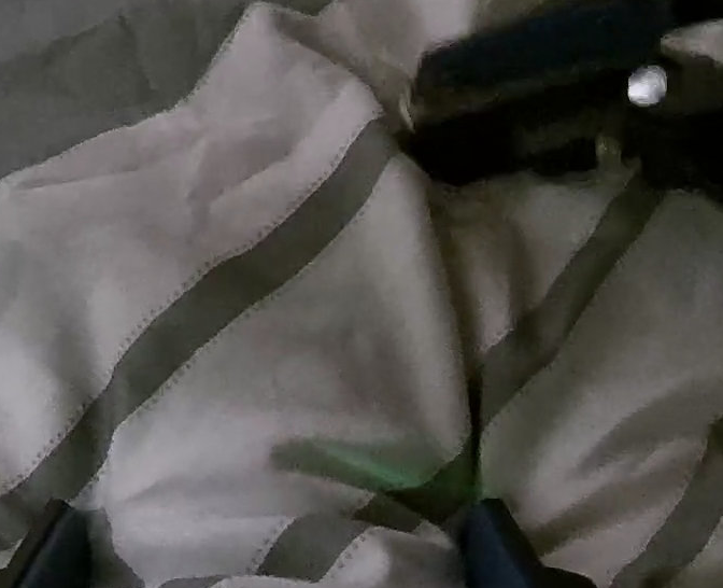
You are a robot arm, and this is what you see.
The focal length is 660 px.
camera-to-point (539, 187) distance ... 14.5 centimetres
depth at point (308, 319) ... 11.8 centimetres
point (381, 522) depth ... 10.1 centimetres
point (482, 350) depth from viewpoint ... 12.1 centimetres
